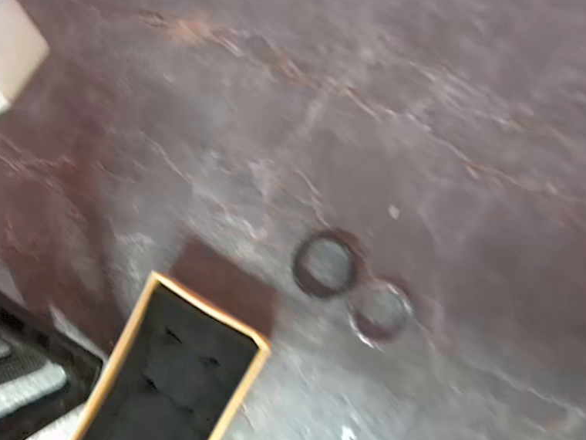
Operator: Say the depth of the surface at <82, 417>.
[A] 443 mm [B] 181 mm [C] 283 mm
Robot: [B]
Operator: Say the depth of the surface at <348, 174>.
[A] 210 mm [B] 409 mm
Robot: [A]
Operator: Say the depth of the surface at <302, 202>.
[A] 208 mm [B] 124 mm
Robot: [A]
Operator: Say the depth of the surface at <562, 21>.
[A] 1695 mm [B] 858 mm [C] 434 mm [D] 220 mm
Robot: [D]
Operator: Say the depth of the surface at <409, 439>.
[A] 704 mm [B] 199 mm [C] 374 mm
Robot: [B]
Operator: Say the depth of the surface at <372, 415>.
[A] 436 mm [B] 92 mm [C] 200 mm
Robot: [C]
